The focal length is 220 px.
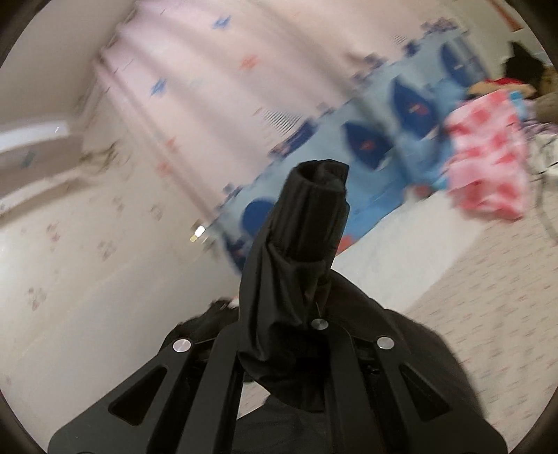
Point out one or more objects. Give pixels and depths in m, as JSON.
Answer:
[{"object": "whale curtain", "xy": [383, 139], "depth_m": 0.593}]

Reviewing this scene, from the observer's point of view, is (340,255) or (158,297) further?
(158,297)

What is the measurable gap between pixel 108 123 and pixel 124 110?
0.184 m

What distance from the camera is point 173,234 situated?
1128mm

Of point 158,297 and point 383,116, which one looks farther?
point 158,297

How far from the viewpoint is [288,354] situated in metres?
0.065

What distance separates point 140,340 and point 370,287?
3.623ft

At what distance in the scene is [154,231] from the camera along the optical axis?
115.7 cm

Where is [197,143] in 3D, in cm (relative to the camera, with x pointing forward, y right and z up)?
(81.7, -33.6, 35.6)

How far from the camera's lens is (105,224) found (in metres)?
1.046

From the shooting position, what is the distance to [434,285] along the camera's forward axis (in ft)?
1.212

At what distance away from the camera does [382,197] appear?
2.430 feet

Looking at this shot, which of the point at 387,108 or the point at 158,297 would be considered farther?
the point at 158,297

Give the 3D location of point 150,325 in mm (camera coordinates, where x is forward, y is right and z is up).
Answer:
(944, -699, -543)

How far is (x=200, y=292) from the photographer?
1.243m

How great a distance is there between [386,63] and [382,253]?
64.8cm

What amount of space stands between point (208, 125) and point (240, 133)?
15.4 centimetres

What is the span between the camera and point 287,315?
0.219 ft
